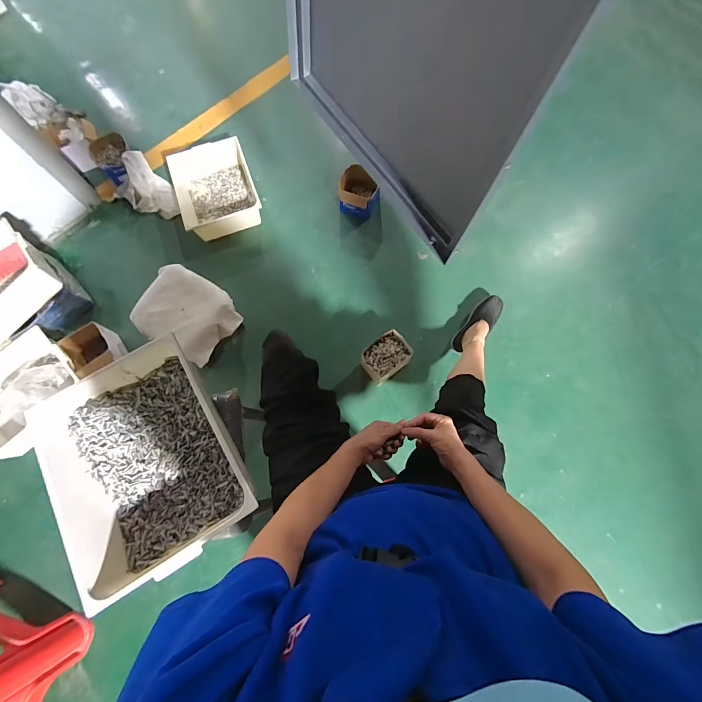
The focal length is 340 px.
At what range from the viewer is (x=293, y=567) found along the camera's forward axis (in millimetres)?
387

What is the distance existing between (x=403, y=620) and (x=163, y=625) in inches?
8.86

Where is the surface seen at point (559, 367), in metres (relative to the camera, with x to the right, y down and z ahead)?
(0.711, 0.056, 1.144)

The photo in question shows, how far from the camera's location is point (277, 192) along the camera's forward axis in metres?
1.367

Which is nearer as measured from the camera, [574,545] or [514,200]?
[574,545]

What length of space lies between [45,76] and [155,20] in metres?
0.618

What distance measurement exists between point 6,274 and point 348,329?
3.585ft

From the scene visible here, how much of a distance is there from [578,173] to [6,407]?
86.19 inches

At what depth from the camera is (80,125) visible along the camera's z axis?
1.348 meters

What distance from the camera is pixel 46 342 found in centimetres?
112.7

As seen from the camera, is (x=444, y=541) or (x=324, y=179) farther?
(x=324, y=179)

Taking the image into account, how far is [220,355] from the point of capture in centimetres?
116.8

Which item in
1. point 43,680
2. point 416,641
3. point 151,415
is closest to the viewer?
point 416,641

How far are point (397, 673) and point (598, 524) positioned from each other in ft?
3.775

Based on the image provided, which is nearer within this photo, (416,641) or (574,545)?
(416,641)

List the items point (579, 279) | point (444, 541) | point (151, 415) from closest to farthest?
point (444, 541) < point (151, 415) < point (579, 279)

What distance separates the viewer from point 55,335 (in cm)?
114.3

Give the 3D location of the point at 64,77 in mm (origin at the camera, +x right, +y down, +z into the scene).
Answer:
(-1454, -1388, 1706)

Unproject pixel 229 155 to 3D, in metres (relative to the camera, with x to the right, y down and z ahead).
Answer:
(-0.490, -0.790, 1.362)

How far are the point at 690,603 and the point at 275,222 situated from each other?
1778mm

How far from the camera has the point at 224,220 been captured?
1303mm

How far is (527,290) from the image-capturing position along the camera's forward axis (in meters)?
1.247

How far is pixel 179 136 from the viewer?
144.7 centimetres
